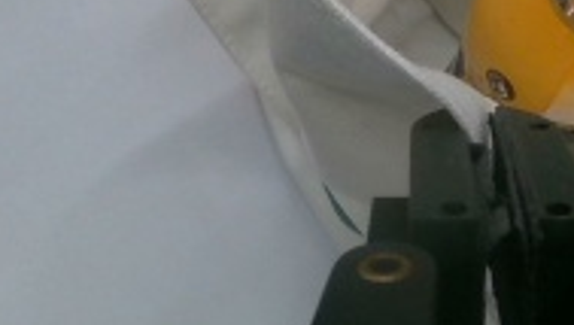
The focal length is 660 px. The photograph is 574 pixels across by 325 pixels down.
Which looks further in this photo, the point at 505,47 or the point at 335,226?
the point at 335,226

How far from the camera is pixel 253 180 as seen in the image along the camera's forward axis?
281 mm

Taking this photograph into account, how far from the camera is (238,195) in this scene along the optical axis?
280mm

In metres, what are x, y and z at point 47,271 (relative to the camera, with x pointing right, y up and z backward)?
(-0.088, -0.040, -0.270)

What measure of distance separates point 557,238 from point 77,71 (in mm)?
252

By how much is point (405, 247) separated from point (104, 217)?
217mm

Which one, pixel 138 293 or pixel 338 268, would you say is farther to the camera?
pixel 138 293

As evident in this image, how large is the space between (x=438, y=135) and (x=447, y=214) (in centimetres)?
2.7

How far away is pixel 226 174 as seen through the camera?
28.2 cm

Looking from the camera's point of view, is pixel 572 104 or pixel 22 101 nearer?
pixel 572 104

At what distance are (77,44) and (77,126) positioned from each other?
0.121 feet

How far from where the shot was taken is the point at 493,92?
0.178 meters

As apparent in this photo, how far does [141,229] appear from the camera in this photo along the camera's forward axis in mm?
275

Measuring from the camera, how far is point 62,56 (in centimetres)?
29.5

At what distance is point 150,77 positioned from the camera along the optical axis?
293 mm

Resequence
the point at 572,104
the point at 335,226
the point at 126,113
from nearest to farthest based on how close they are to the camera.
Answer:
the point at 572,104 < the point at 335,226 < the point at 126,113

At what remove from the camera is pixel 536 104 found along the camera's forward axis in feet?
0.548

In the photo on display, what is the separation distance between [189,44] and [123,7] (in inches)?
1.31

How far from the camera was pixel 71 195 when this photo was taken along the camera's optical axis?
27.9cm

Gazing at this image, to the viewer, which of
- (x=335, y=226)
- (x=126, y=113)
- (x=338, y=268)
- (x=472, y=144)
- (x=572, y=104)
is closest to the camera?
(x=338, y=268)

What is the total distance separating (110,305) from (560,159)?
0.696 feet

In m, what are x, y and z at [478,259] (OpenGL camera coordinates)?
(0.024, -0.012, -0.079)

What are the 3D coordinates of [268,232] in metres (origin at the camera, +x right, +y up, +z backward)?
(-0.006, -0.028, -0.275)
